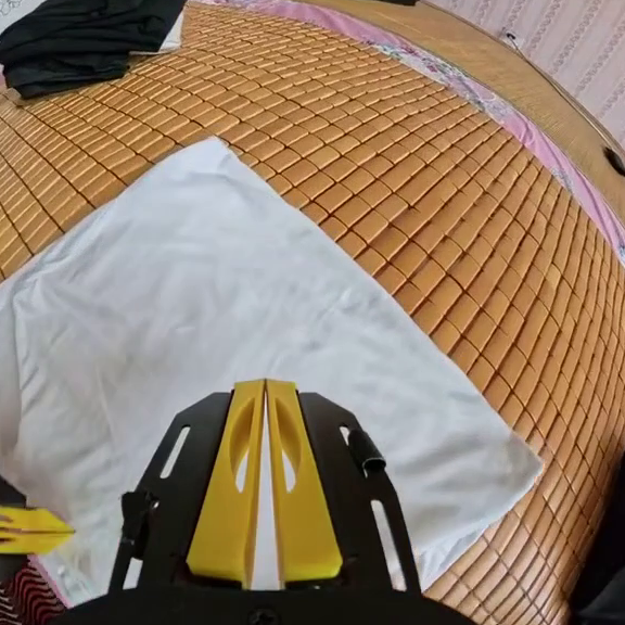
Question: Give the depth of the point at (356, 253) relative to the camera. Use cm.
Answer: 26.4 cm

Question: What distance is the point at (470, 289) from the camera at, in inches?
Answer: 10.8 in

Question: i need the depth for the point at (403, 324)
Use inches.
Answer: 9.6 in

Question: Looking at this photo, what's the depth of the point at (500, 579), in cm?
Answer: 17.5 cm

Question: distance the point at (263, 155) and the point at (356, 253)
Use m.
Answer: 0.143 m

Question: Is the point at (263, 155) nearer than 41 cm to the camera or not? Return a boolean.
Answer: True

